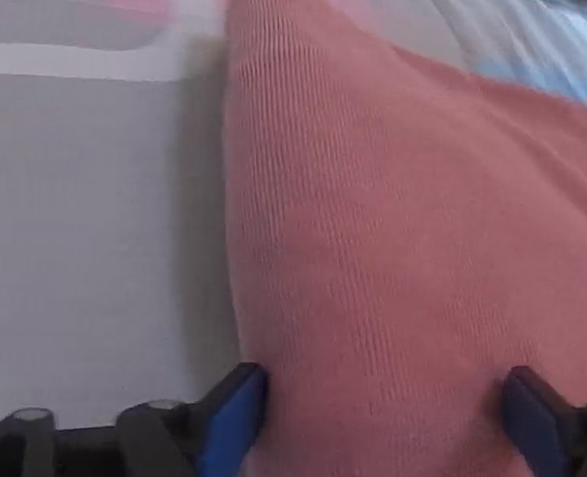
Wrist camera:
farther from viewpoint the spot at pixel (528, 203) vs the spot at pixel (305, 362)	the spot at pixel (528, 203)
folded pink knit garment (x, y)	(445, 254)
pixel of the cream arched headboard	not in view
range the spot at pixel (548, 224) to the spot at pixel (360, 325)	0.098 m
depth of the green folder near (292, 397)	not in view
